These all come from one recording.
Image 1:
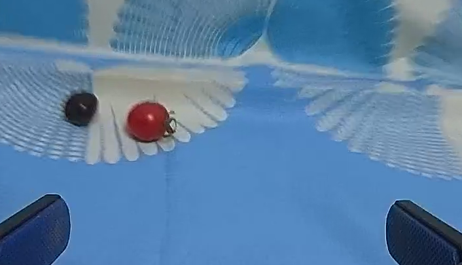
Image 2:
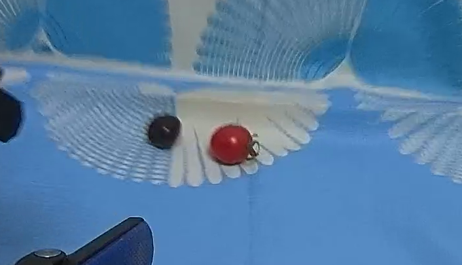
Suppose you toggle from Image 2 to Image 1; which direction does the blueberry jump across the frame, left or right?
Left.
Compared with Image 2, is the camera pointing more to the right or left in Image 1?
Right.
